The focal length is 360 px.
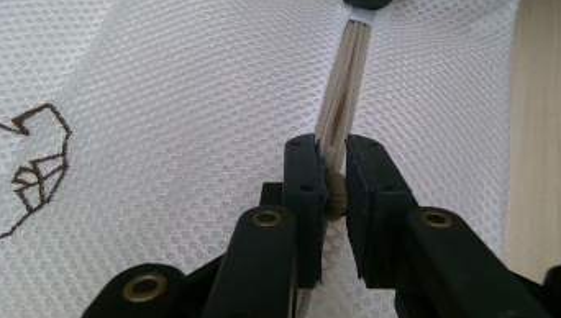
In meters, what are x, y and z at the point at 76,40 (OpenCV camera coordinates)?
(-0.093, -0.054, 0.170)

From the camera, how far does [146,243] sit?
135 millimetres

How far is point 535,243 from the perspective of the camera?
0.14 metres

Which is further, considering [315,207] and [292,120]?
[292,120]

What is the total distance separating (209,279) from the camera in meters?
0.07

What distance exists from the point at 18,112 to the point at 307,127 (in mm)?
120

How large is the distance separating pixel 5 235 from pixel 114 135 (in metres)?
0.05

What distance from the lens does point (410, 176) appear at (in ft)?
0.49

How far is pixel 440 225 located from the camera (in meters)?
0.07

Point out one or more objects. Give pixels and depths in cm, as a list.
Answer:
- zipper tape [350, 74]: 16.9 cm

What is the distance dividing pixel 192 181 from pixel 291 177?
0.222 feet

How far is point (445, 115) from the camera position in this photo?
0.530ft

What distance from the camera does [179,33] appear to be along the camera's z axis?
17.4 cm

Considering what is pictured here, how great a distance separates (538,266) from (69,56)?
0.729ft

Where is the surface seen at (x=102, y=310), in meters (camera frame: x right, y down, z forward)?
(-0.027, 0.023, 0.056)

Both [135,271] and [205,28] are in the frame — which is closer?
[135,271]

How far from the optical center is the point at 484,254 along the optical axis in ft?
0.20

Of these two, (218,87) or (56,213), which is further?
(218,87)
